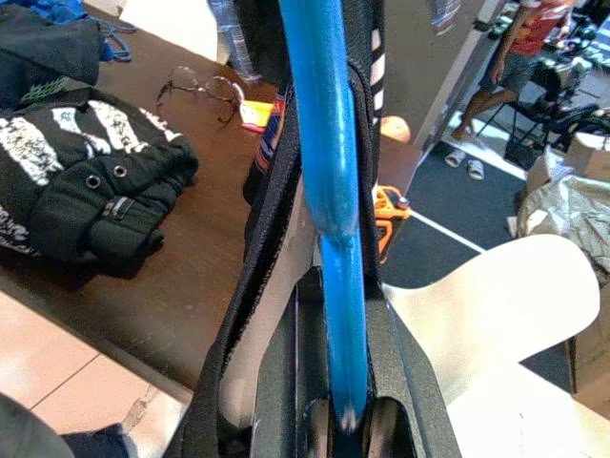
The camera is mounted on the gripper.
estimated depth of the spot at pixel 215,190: 520mm
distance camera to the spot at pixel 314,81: 60mm
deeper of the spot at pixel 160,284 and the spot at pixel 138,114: the spot at pixel 138,114
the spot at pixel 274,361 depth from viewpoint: 73mm
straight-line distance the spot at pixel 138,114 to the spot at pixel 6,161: 189mm
